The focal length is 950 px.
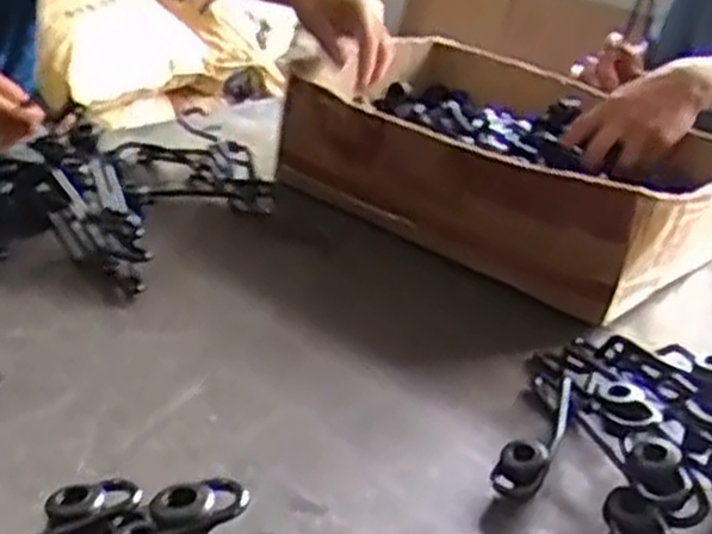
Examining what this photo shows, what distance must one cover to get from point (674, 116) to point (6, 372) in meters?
0.723

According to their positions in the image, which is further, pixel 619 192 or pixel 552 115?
pixel 552 115

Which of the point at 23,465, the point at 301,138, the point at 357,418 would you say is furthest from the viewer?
the point at 301,138

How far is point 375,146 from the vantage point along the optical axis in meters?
0.934

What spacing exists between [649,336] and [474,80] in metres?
0.436

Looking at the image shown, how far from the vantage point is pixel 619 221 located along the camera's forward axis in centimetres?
83.7

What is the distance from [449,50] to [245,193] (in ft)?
1.227

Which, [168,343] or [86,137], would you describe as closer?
[168,343]

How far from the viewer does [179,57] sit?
226.6cm

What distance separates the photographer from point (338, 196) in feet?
3.331

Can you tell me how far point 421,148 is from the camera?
899 millimetres

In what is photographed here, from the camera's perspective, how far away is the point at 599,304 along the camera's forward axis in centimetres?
83.8

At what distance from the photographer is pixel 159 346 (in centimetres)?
75.3

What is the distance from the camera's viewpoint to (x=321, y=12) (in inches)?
39.28

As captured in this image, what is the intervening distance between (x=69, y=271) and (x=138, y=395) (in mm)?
185

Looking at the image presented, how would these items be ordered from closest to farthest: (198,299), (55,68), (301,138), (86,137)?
(198,299), (86,137), (301,138), (55,68)

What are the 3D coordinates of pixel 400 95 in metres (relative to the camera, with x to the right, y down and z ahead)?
(0.053, -0.207, 1.147)

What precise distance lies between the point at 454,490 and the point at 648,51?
2.969ft

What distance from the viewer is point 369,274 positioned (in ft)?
3.456

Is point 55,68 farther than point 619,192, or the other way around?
point 55,68

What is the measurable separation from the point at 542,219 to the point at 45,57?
1.532 m

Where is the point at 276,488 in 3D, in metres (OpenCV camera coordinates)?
(-0.054, 0.149, 0.637)

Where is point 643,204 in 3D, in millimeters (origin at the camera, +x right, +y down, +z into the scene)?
(247, -54, 821)
